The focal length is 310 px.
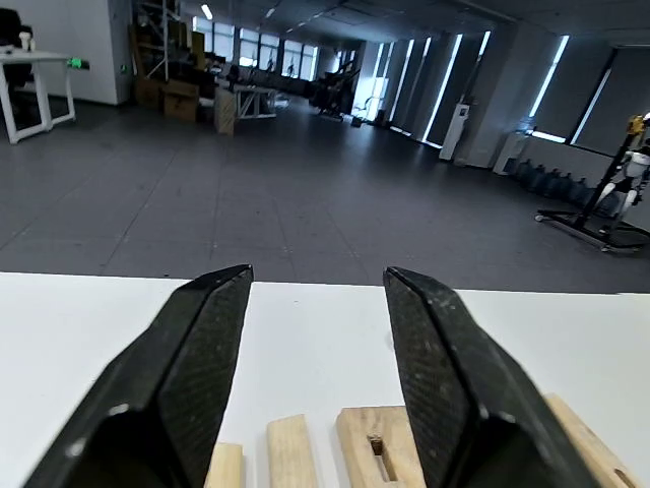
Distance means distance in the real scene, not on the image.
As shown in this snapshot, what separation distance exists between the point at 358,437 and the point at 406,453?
47mm

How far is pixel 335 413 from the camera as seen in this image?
13.15 inches

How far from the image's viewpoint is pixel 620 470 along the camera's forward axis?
32.3 cm

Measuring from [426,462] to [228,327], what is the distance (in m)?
0.056

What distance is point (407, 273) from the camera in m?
0.084

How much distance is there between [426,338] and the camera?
6.7cm

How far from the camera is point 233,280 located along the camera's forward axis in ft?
0.274

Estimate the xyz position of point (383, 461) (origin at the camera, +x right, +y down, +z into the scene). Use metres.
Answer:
(0.053, 0.185, 0.285)

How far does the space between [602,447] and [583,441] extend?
0.074 feet

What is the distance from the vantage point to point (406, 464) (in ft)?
0.913

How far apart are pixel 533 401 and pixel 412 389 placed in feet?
0.089

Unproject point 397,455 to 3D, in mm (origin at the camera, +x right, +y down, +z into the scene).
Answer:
(66, 180, 283)

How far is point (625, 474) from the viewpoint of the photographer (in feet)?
1.047

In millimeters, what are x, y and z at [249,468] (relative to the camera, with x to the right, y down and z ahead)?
(-67, 183, 271)

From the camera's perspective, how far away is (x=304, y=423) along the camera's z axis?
0.295m

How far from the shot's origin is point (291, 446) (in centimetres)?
27.4
